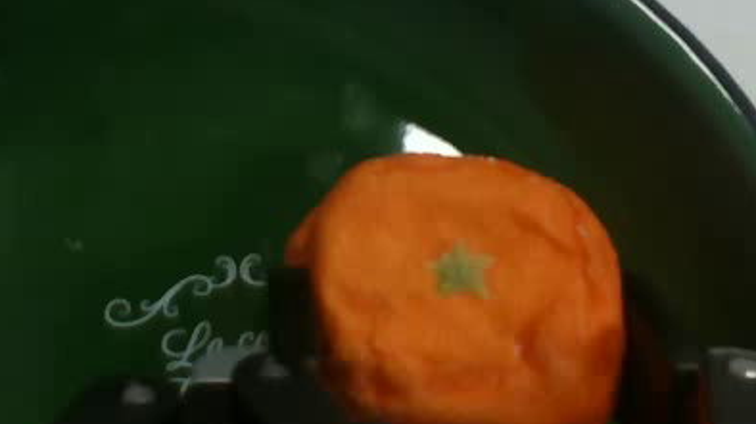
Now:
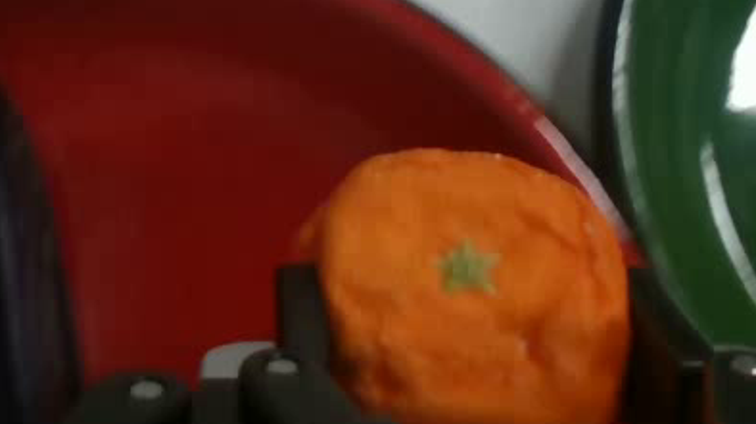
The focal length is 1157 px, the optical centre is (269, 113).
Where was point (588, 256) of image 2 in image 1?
moved
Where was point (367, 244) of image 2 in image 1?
moved
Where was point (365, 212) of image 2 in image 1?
moved
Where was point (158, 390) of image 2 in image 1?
on the gripper
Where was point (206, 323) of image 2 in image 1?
out of view
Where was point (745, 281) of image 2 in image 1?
out of view
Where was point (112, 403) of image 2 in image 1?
on the gripper
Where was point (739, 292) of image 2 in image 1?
out of view
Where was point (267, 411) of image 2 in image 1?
on the gripper
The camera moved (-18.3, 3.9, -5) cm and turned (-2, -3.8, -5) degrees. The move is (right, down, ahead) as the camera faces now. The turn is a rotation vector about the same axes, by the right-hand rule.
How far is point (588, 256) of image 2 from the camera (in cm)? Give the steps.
Same point in image 1: it moved, so can't triangulate
Depth ~ 16.4 cm
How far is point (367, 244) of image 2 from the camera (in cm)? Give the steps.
Same point in image 1: it moved, so can't triangulate
Depth ~ 16.6 cm
